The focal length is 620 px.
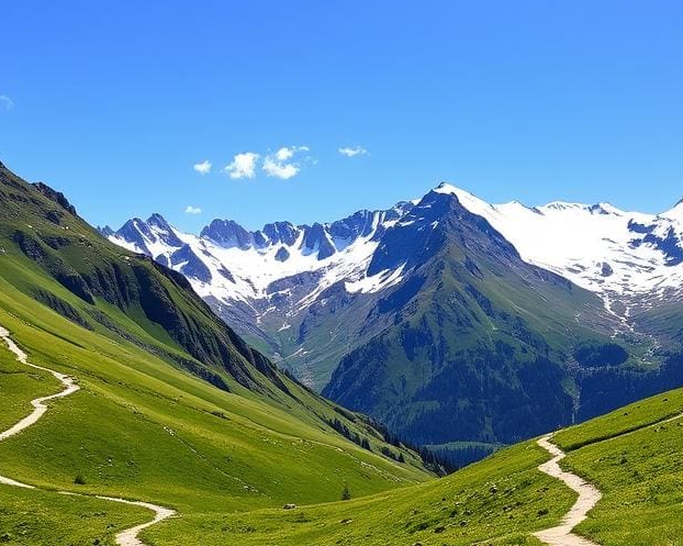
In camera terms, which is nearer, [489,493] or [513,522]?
[513,522]

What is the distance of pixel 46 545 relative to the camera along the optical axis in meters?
54.7

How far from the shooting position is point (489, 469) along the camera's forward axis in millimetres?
74079

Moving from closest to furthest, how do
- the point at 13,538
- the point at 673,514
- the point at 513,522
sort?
the point at 673,514 → the point at 513,522 → the point at 13,538

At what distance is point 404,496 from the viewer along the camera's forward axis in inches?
2885

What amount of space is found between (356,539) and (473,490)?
15.4m

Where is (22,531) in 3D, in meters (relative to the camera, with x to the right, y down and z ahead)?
(-29.94, 24.30, 56.31)

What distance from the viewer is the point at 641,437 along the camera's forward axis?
61.1 meters

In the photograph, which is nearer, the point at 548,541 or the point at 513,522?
the point at 548,541

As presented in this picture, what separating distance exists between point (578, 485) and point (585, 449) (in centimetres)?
2249

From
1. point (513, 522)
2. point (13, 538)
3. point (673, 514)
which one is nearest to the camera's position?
point (673, 514)

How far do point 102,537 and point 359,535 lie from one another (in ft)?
80.5

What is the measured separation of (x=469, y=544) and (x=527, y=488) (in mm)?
18320

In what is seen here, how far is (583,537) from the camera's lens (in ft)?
90.5

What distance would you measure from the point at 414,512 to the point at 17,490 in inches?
1727

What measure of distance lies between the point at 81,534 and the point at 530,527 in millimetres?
44390

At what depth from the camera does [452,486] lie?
67.7 meters

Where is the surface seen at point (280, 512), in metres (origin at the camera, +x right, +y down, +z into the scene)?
(-7.55, 29.77, 74.79)

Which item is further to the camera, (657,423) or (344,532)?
(657,423)

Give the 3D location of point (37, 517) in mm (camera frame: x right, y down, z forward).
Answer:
(-30336, 24561, 60078)

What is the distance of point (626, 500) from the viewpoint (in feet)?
116

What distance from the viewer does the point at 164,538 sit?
56032 millimetres

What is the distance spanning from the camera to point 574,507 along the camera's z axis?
126 feet
